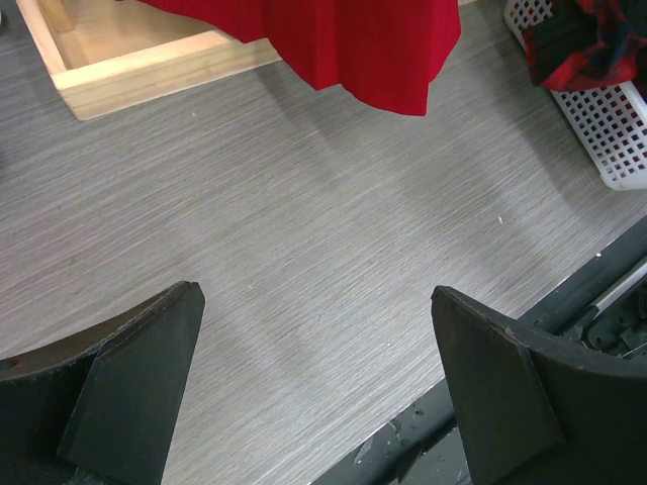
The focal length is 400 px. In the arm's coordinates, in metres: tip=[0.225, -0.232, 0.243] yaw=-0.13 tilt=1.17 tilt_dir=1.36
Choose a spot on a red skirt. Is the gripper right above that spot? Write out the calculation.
Red skirt: pixel (382, 50)
Going straight down, the gripper lands at: (269, 334)
Error right in the image ≈ 0.062 m
Error up in the image ≈ 0.191 m
Image right, in the arm's axes = (cos(yaw), sin(yaw)) = (cos(-0.13), sin(-0.13)) = (0.992, -0.130)
Image up, in the arm's axes = (-sin(yaw), cos(yaw)) = (0.130, 0.992)
Move = error right · image right + error up · image up = 0.062 · (0.992, -0.130) + 0.191 · (0.130, 0.992) = (0.086, 0.181) m
Target = tip + move = (0.225, -0.232) + (0.086, 0.181) = (0.311, -0.051) m
Distance to move = √(0.086² + 0.181²) = 0.200 m
Lined up (within 0.02 m)? 0.200 ≥ 0.02, so no
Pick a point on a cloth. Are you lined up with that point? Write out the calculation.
Cloth: pixel (584, 47)
Going straight down, the gripper lands at: (269, 334)
Error right in the image ≈ 0.281 m
Error up in the image ≈ 0.263 m
Image right, in the arm's axes = (cos(yaw), sin(yaw)) = (cos(-0.13), sin(-0.13)) = (0.992, -0.130)
Image up, in the arm's axes = (-sin(yaw), cos(yaw)) = (0.130, 0.992)
Move = error right · image right + error up · image up = 0.281 · (0.992, -0.130) + 0.263 · (0.130, 0.992) = (0.313, 0.224) m
Target = tip + move = (0.225, -0.232) + (0.313, 0.224) = (0.538, -0.008) m
Distance to move = √(0.313² + 0.224²) = 0.385 m
Lined up (within 0.02 m)? 0.385 ≥ 0.02, so no
